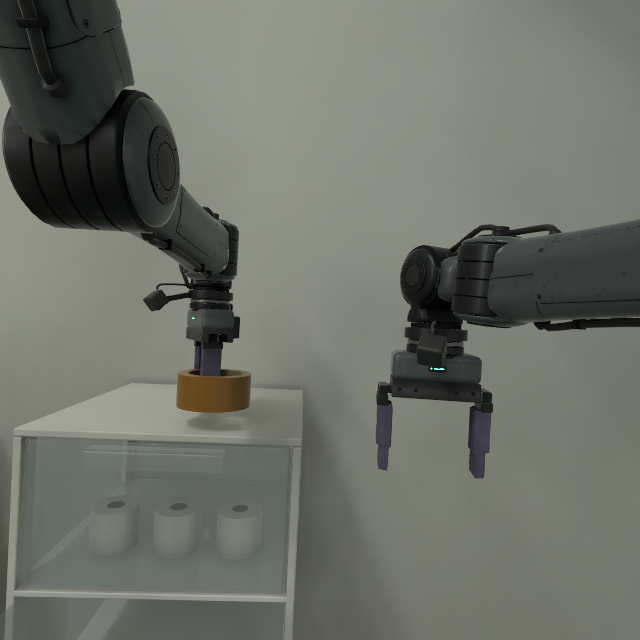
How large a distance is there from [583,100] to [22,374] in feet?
4.75

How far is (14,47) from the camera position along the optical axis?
0.749ft

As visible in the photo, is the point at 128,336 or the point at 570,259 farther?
the point at 128,336

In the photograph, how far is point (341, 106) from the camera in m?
0.97

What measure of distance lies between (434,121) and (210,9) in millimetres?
573

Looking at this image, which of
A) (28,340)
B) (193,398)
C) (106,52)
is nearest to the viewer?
(106,52)

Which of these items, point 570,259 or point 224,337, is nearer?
point 570,259

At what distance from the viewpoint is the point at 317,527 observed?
3.206ft

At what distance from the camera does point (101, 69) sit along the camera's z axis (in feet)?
0.82

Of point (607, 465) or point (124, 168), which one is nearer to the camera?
point (124, 168)

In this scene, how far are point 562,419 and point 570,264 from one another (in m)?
0.84

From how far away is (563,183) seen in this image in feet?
3.26

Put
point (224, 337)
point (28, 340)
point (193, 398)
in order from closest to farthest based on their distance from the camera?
point (193, 398), point (224, 337), point (28, 340)

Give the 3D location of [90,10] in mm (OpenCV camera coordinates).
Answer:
(-128, -173, 234)

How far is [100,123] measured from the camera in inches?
10.34

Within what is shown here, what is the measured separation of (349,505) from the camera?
98.0 cm

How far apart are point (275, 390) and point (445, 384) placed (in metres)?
0.55

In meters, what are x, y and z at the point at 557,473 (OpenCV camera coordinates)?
(0.565, 0.365, 0.999)

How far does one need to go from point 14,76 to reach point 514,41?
3.632ft

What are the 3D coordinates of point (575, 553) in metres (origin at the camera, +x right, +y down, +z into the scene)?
(0.609, 0.557, 1.002)

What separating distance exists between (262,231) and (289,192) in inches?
4.32

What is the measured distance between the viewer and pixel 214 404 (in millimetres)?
581

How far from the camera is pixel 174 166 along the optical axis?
32.4 cm
